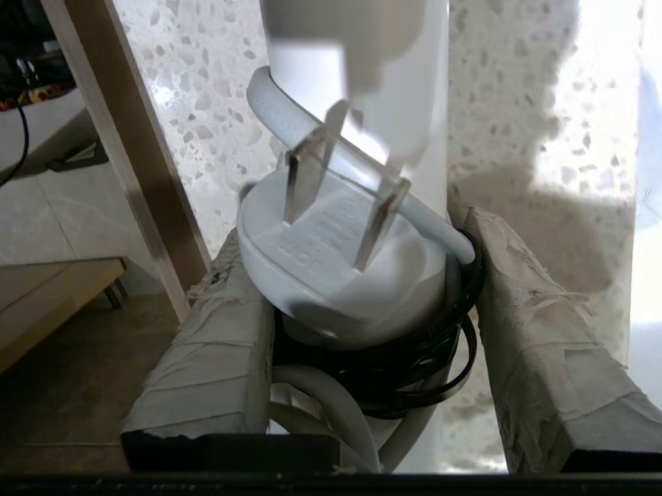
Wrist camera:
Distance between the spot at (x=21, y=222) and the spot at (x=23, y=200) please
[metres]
Around 0.07 m.
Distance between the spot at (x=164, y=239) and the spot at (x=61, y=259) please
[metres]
Around 0.87 m.
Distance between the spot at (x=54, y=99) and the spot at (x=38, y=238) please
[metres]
Around 0.62 m.
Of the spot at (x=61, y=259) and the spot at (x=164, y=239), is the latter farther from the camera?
no
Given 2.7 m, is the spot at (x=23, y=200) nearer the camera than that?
yes
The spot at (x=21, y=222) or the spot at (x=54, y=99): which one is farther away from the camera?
Looks like the spot at (x=21, y=222).
